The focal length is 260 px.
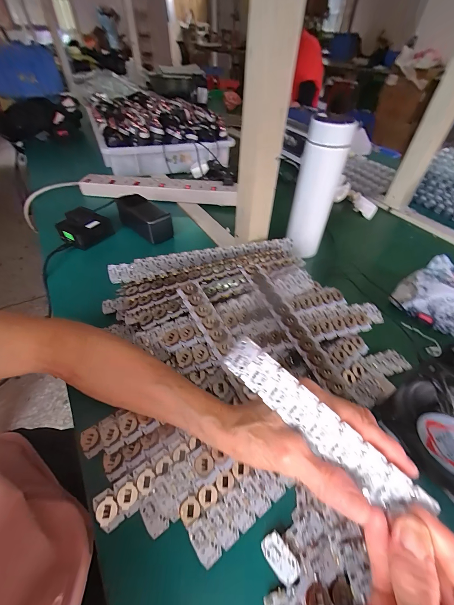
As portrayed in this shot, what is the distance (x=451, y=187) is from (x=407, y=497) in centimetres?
70.9

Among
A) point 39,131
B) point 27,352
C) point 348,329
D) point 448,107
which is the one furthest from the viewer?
point 39,131

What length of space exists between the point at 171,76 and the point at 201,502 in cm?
186.5

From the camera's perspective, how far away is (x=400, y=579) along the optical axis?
0.142 m

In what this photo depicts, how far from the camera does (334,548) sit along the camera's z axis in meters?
0.208

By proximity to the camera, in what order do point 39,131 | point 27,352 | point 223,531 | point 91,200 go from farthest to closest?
point 39,131 → point 91,200 → point 27,352 → point 223,531

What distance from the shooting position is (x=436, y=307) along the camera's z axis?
39.3cm

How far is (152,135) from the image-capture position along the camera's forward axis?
0.678 metres

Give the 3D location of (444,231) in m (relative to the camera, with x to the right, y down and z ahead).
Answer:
(0.496, -0.162, 0.600)

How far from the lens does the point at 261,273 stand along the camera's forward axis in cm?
36.8

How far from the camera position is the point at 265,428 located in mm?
196

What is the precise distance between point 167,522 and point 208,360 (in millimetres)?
146

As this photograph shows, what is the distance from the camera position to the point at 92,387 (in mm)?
274

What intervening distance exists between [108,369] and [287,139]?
0.891 meters

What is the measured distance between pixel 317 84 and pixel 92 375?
77.25 inches

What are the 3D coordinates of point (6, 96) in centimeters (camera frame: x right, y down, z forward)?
(-114.2, -107.3, 136.8)

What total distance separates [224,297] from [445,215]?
2.115ft

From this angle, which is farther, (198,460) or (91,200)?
(91,200)

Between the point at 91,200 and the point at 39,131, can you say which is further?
the point at 39,131

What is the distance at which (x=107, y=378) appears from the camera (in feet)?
0.859

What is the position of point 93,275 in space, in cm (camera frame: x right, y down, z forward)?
(-26.0, -5.2, 51.2)

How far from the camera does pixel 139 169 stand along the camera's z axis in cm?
71.2

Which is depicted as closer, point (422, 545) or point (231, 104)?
point (422, 545)
